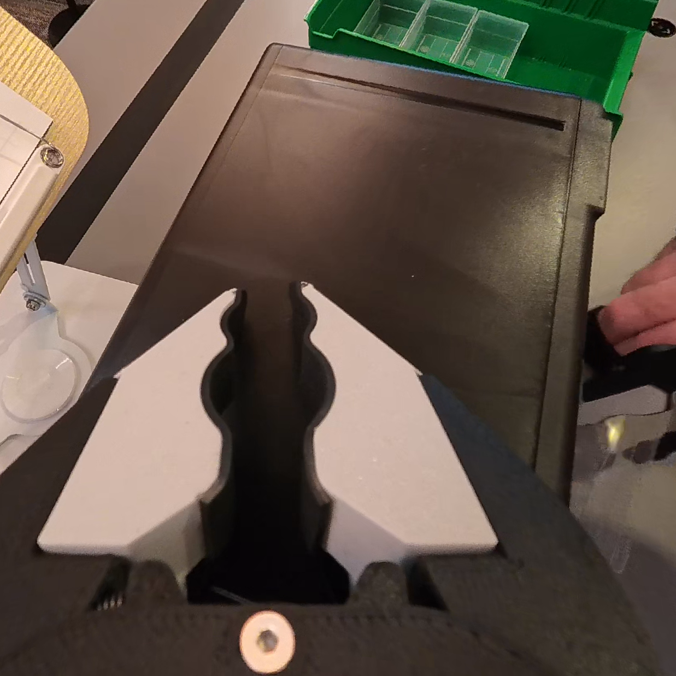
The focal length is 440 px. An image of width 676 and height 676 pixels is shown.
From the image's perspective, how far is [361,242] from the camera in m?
0.173

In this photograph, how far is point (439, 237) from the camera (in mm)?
177

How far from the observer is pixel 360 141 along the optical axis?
19.4 cm

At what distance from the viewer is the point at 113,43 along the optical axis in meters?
0.515

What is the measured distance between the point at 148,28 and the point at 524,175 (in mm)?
570

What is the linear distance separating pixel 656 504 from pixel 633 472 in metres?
0.024

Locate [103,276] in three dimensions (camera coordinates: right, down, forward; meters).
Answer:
(-0.223, -0.059, 0.386)

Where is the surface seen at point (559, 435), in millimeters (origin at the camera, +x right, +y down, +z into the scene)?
(68, 31, 153)

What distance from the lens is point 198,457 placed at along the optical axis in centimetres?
7.3

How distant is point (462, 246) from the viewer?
6.94 inches

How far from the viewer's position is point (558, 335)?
16.7 centimetres

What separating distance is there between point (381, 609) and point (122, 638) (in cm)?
3.1

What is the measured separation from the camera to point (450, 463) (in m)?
0.079

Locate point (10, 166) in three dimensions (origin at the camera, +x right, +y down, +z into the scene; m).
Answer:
(-0.181, -0.095, 0.217)

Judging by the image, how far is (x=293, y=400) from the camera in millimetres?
145
